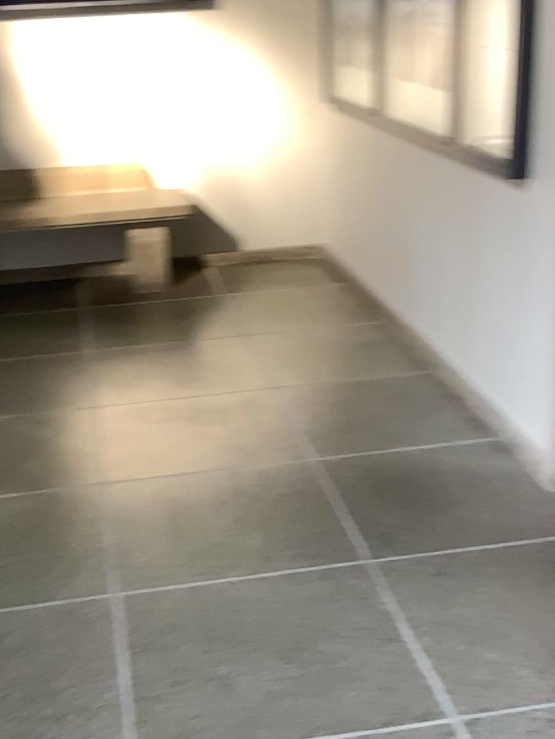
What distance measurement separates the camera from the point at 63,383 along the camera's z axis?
4.32m

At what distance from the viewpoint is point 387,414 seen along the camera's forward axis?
153 inches

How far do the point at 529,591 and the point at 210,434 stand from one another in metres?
1.38

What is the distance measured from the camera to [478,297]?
3763 millimetres

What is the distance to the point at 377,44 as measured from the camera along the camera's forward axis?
4.56 metres

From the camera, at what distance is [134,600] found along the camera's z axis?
2.79m

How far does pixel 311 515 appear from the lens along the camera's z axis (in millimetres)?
3204

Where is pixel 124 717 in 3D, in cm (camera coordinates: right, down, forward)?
(-34, 76, 235)

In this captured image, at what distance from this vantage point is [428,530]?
3097 millimetres

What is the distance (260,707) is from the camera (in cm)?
237

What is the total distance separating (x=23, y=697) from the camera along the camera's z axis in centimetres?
243

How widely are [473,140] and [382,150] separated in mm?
1110

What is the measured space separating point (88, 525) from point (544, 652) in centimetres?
137

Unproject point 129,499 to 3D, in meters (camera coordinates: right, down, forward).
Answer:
(-0.46, 0.41, 3.34)

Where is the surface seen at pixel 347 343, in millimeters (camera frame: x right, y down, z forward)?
(297, -112, 4642)
